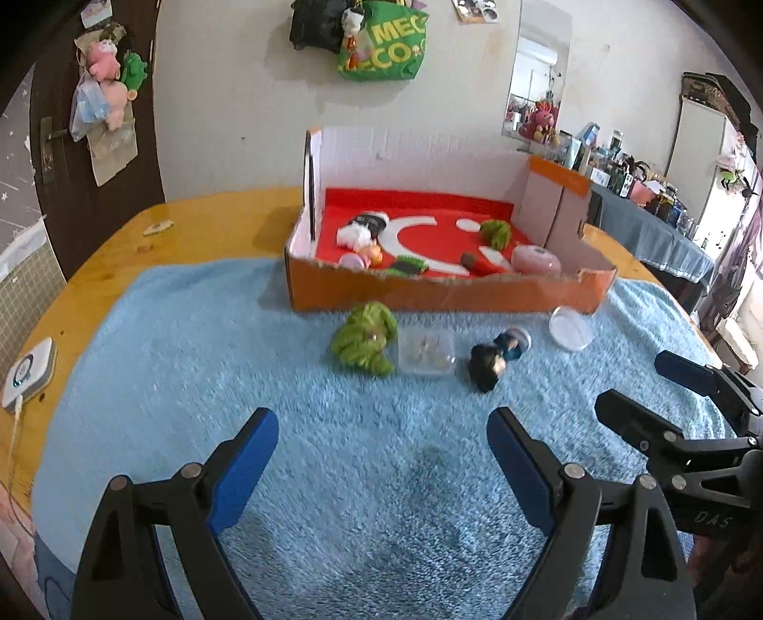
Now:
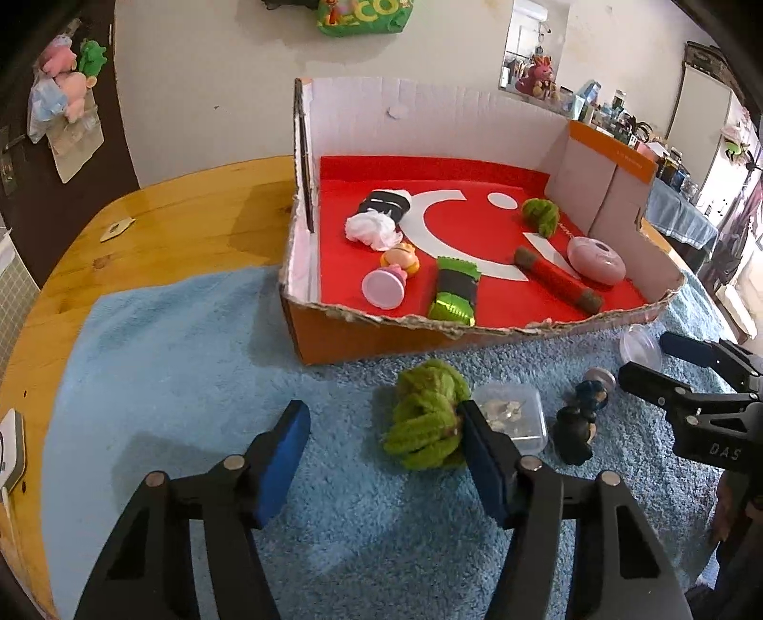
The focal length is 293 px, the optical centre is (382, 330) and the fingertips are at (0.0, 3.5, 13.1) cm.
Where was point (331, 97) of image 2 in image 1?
[334, 142]
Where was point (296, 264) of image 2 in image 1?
[297, 244]
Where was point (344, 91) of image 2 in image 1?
[344, 138]
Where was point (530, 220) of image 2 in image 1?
[486, 238]
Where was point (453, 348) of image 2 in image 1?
[396, 306]
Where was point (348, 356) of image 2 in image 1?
[322, 302]
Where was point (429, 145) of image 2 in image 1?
[411, 181]
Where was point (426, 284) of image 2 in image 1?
[382, 268]
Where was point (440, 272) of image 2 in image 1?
[394, 261]
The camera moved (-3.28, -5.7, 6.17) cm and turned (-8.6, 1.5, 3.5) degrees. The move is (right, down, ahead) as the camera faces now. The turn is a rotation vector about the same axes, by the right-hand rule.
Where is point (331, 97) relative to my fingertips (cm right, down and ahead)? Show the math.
Same point in image 1: (334, 142)
Lens distortion: too large to triangulate
Estimated depth ≈ 19.0 cm
Right of the camera ≈ -4.4 cm
Down from the camera ≈ -20.0 cm
From the fingertips = (right, down, depth) - fingertips = (-4.4, -20.0, 19.0) - (0.0, 3.5, 13.1) = (-4.4, -23.5, 5.9) cm
Is that point where the fingertips would close? no
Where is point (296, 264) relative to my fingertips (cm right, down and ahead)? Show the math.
Same point in image 1: (297, 244)
Lens distortion: too large to triangulate
Estimated depth ≈ 11.9 cm
Right of the camera ≈ -3.6 cm
Down from the camera ≈ -2.8 cm
From the fingertips = (right, down, depth) - fingertips = (-3.6, -2.8, 11.9) - (0.0, 3.5, 13.1) = (-3.6, -6.3, -1.2) cm
Is that point where the fingertips would close? no
